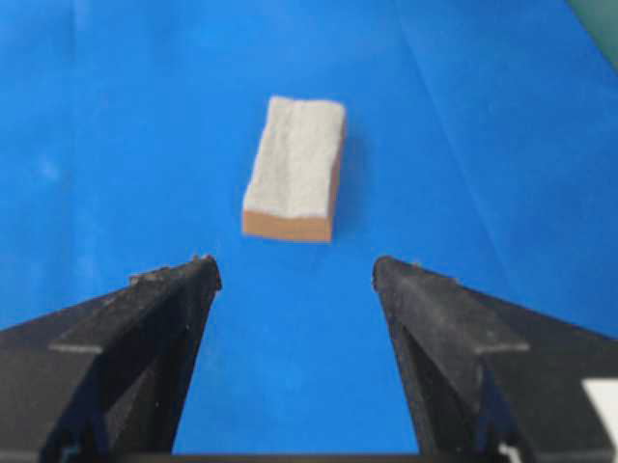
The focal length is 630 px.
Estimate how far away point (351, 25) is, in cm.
55.1
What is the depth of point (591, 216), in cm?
43.2
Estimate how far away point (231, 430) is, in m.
0.352
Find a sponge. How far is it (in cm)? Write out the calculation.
Pixel: (294, 182)
Edges: (254, 163), (339, 174)
Size in pixels = sqrt((339 - 254)^2 + (174 - 163)^2) = 86 px
Actual size: about 5.8 cm
Depth = focal length * actual size / size in pixels = 630 * 5.8 / 86 = 42.5 cm
